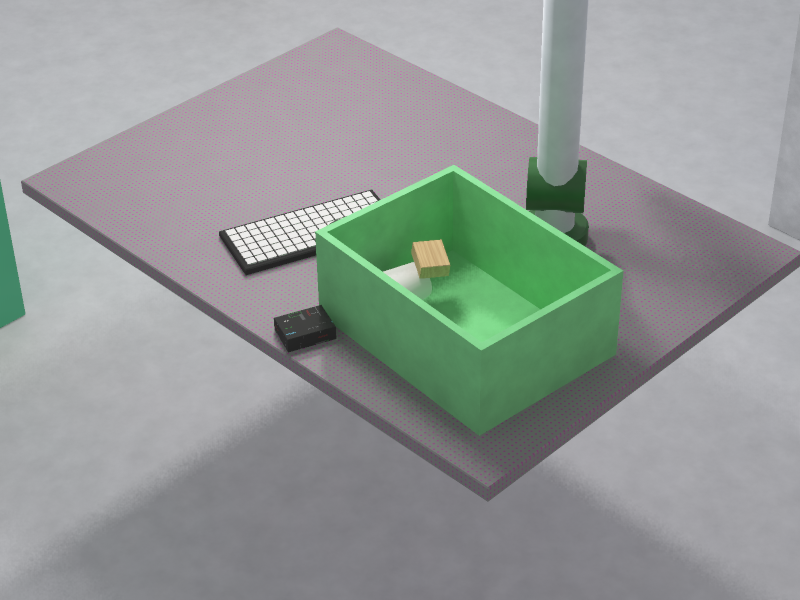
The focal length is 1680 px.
* **the block at [430, 259] camera range:** 2.77 m
* **straight-line distance point [439, 314] to the box at [304, 328]:** 0.30 m
* **direct distance the block at [430, 259]–the keyboard at [288, 233]:** 0.33 m
* **the keyboard at [288, 233] rearward offset from point [439, 314]:** 0.43 m
* **the box at [304, 328] depth estimate:** 2.75 m
* **depth at point [529, 309]:** 2.82 m
* **depth reading for point [381, 118]:** 3.32 m
